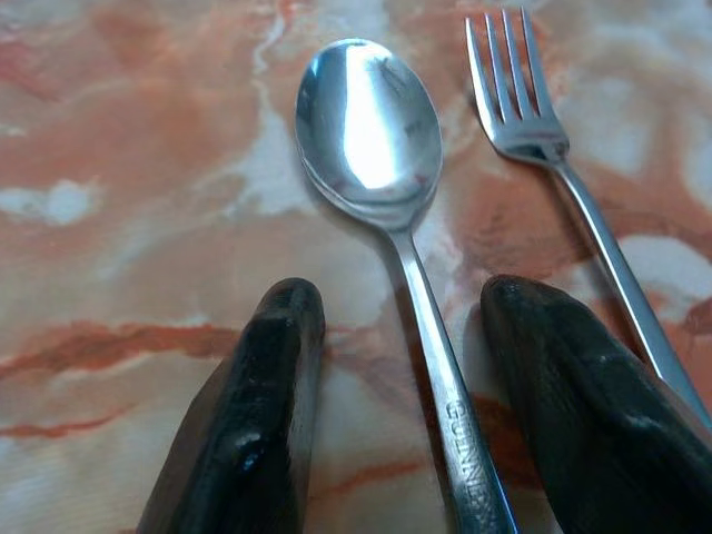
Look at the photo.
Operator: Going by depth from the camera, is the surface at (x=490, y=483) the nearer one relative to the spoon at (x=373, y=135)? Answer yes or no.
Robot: yes
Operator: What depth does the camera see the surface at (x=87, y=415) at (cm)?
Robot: 9.5 centimeters
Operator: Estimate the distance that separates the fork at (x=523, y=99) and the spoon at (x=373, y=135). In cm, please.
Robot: 5.0 centimeters
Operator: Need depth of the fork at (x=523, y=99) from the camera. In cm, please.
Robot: 13.9 centimeters
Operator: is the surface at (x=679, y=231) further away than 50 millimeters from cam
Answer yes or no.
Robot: yes
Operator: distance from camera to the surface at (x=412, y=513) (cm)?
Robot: 8.5 centimeters
